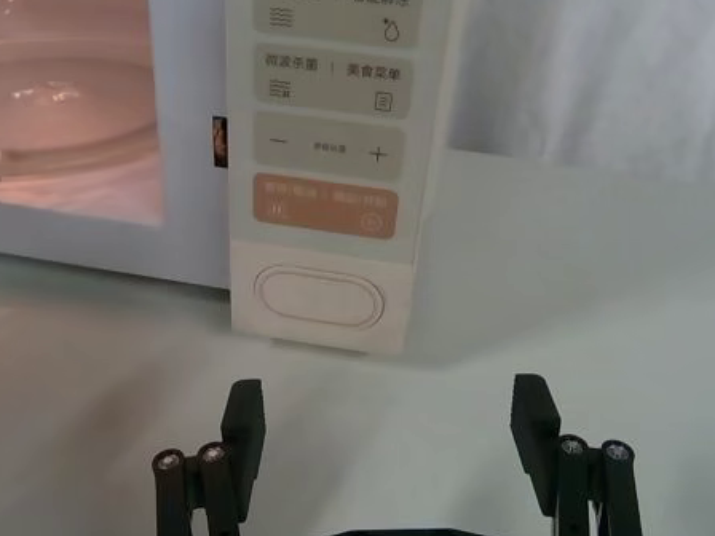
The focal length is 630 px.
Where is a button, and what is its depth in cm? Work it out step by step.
Location: (318, 297)
Endpoints: (254, 285), (383, 307)
Size in the image = √((383 − 254)² + (307 − 285)²) = 131 px
Actual size ≈ 5.8 cm
Depth = focal length × actual size ÷ size in the image = 630 × 5.8 ÷ 131 = 27.9 cm
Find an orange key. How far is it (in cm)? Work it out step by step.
Location: (324, 212)
Endpoints: (253, 195), (396, 216)
Size in the image = √((396 − 253)² + (216 − 195)²) = 145 px
Actual size ≈ 5.8 cm
Depth = focal length × actual size ÷ size in the image = 630 × 5.8 ÷ 145 = 25.2 cm
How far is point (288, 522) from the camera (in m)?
0.230
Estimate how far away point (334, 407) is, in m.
0.278
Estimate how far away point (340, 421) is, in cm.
27.1
